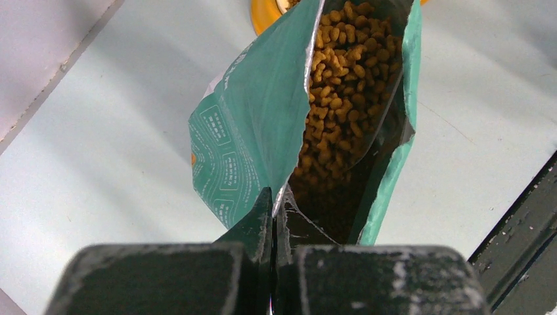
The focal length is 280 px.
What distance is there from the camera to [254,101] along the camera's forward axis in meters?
0.131

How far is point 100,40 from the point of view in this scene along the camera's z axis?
49.2 centimetres

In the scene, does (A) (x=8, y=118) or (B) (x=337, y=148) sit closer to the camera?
(B) (x=337, y=148)

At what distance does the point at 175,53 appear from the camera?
478 millimetres

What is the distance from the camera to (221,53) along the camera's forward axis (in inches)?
18.52

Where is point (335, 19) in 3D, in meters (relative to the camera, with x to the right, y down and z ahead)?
(0.027, -0.068, 0.138)

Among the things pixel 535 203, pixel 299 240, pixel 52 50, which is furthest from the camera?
pixel 52 50

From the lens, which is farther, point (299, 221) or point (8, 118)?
point (8, 118)

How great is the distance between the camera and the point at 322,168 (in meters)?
0.140

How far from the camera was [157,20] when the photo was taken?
1.590 feet

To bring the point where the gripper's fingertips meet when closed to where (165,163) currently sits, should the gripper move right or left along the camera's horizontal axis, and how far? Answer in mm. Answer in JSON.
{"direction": "left", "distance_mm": 188}

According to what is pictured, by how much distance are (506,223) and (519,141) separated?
0.410ft

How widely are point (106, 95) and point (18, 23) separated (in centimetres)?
14.1

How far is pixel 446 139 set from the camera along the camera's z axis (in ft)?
1.413

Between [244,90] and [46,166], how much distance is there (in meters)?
0.519

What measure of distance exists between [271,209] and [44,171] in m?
0.552

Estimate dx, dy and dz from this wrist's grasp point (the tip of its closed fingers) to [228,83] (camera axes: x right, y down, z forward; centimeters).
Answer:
(-2.8, -6.2, 1.5)

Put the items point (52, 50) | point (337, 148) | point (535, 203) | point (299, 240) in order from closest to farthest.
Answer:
point (299, 240)
point (337, 148)
point (535, 203)
point (52, 50)

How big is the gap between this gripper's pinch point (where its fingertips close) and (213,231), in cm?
33.6

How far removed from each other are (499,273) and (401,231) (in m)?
0.149

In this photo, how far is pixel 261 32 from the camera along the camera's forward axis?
0.458 meters

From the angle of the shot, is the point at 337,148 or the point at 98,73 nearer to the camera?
the point at 337,148

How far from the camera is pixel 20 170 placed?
0.488 meters

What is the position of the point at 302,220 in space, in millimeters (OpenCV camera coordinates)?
(8, 21, 97)

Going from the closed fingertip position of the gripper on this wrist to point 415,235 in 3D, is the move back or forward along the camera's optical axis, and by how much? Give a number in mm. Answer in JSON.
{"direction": "forward", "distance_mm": 276}

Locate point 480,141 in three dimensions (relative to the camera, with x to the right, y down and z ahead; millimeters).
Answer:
(305, -26, 426)

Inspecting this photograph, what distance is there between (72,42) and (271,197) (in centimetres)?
55.5
